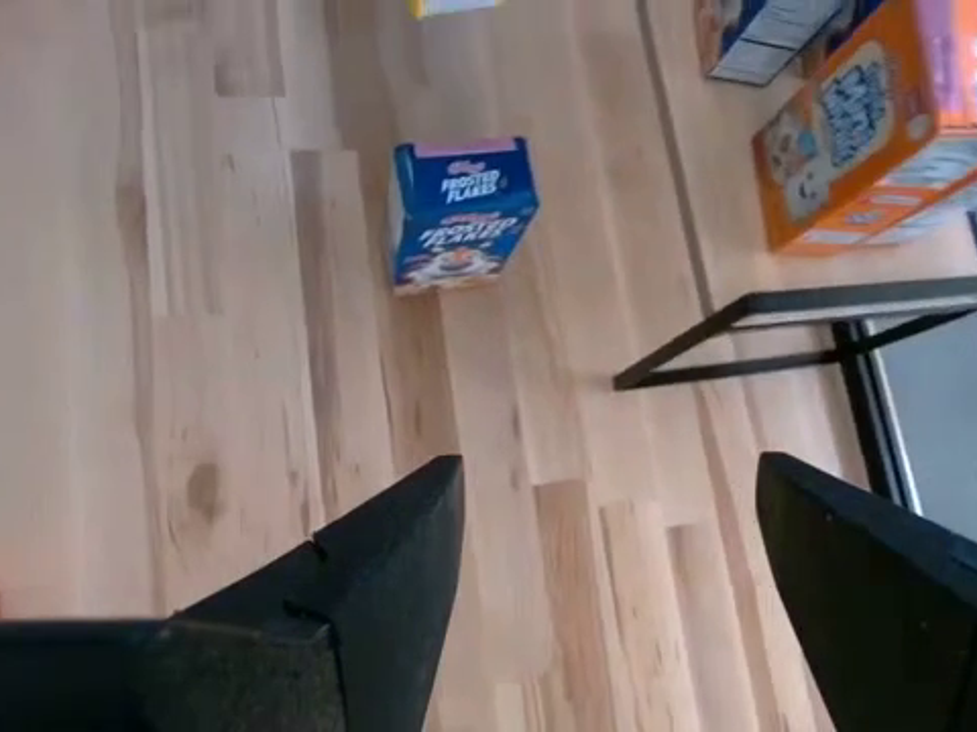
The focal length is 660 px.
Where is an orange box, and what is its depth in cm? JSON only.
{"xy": [902, 118], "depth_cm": 26.8}
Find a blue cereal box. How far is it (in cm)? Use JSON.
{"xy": [465, 200], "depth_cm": 34.2}
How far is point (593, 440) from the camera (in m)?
0.47
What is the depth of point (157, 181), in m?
0.42
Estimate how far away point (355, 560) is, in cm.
6.9
